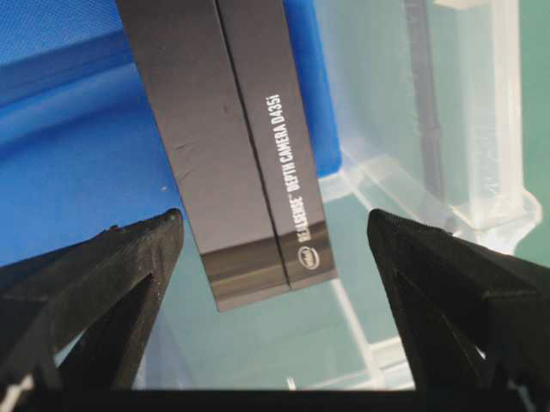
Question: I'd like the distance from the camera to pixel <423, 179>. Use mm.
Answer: 231

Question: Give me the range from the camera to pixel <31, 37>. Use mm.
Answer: 250

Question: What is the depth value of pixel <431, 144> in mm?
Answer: 217

